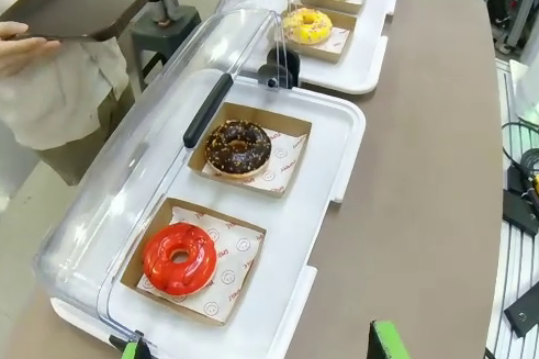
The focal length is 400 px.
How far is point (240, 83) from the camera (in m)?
0.618
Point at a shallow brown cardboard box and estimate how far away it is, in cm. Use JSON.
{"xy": [133, 281], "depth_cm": 48.3}
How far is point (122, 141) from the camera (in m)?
0.387
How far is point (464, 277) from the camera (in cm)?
45.7
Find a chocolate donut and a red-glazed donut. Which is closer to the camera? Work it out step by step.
Chocolate donut: at (238, 147), depth ≈ 54.8 cm
Red-glazed donut: at (172, 278), depth ≈ 45.7 cm
Depths: 45.7 < 54.8
Closer: red-glazed donut
